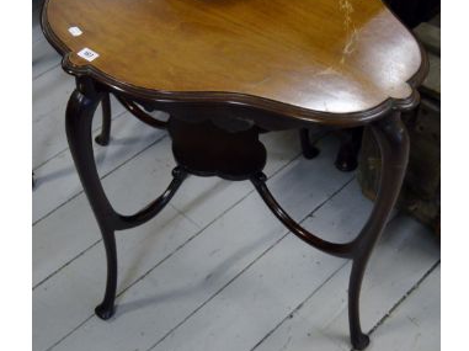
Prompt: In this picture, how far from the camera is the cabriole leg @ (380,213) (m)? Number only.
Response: 2.34

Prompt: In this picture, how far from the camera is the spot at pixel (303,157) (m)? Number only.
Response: 3.14

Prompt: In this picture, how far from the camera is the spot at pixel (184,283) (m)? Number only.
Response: 2.79

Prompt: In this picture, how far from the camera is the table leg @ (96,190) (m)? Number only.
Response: 2.46

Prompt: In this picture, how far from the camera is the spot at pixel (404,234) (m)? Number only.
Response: 2.91

